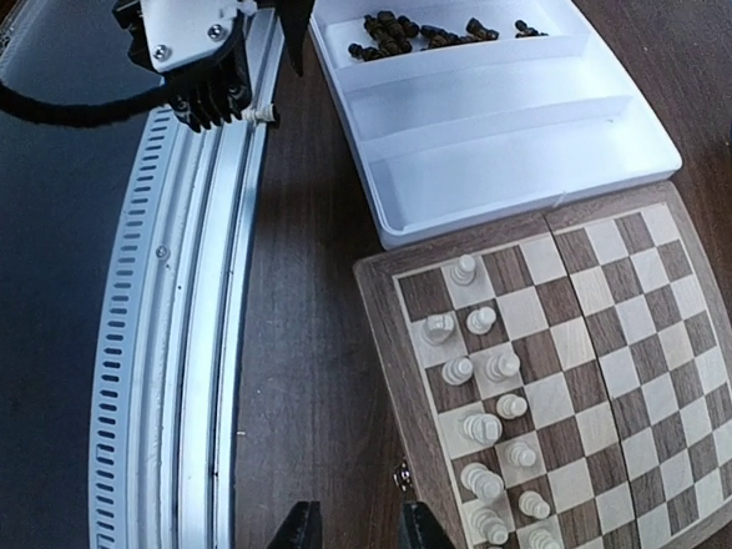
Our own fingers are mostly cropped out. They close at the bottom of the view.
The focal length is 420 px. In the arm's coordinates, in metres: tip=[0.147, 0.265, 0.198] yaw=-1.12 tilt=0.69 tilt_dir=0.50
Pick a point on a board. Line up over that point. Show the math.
Board: pixel (600, 287)
Going straight down, the gripper lands at: (372, 454)
Offset right in the picture ≈ 0.167 m
Offset up in the picture ≈ 0.105 m
Picture right, in the arm's axes = (cos(yaw), sin(yaw)) = (cos(-1.12), sin(-1.12)) = (0.436, -0.900)
Picture up, in the arm's axes = (-sin(yaw), cos(yaw)) = (0.900, 0.436)
Move = offset right * picture right + offset up * picture up = 0.167 * (0.436, -0.900) + 0.105 * (0.900, 0.436) = (0.167, -0.105) m
New position = tip + move = (0.147, 0.265) + (0.167, -0.105) = (0.314, 0.160) m
Distance to move = sqrt(0.167^2 + (-0.105)^2) = 0.197 m
Already lined up (within 0.02 m)? 0.197 >= 0.02, so no
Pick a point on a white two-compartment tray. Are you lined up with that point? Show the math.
White two-compartment tray: pixel (473, 134)
Going straight down, the gripper lands at: (372, 454)
Offset right in the picture ≈ 0.090 m
Offset up in the picture ≈ 0.242 m
Picture right, in the arm's axes = (cos(yaw), sin(yaw)) = (cos(-1.12), sin(-1.12)) = (0.436, -0.900)
Picture up, in the arm's axes = (-sin(yaw), cos(yaw)) = (0.900, 0.436)
Move = offset right * picture right + offset up * picture up = 0.090 * (0.436, -0.900) + 0.242 * (0.900, 0.436) = (0.257, 0.025) m
New position = tip + move = (0.147, 0.265) + (0.257, 0.025) = (0.404, 0.290) m
Distance to move = sqrt(0.257^2 + 0.025^2) = 0.258 m
Lined up (within 0.02 m)? 0.258 >= 0.02, so no
